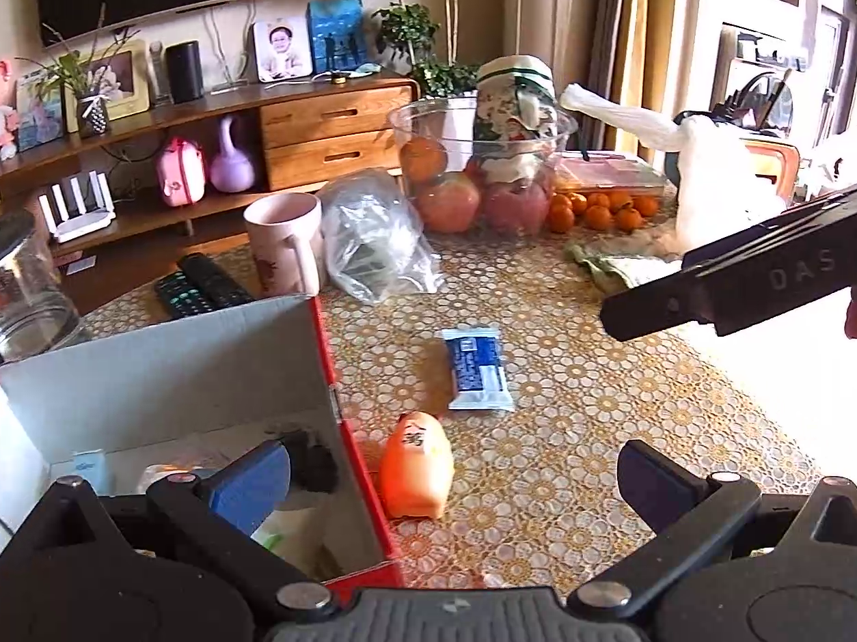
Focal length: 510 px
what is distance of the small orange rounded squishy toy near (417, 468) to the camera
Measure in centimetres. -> 31.5 centimetres
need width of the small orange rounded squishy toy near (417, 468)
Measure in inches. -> 1.9 inches
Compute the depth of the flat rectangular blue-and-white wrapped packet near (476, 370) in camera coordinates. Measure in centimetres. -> 43.2 centimetres
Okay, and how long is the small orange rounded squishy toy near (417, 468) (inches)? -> 2.9 inches
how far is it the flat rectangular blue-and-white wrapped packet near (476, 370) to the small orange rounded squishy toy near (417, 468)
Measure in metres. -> 0.135 metres
